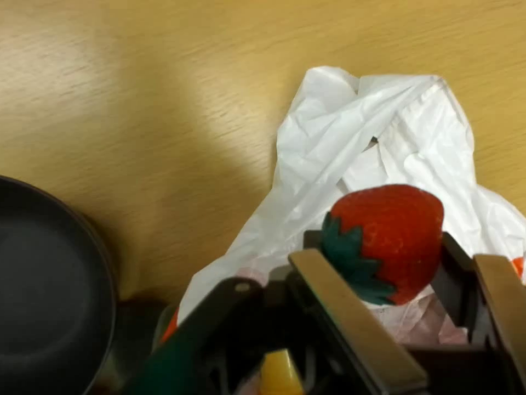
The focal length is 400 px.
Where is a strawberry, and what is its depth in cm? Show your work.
Location: (381, 226)
Edge pixels: (321, 240), (440, 247)
Span in the image = sqrt((440 - 321)^2 + (247 - 240)^2) = 119 px
Real span: about 4.5 cm
Depth = focal length * real span / span in the image = 400 * 4.5 / 119 = 15.1 cm
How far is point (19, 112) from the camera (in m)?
0.301
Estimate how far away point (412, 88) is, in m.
0.271
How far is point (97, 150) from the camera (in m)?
0.310
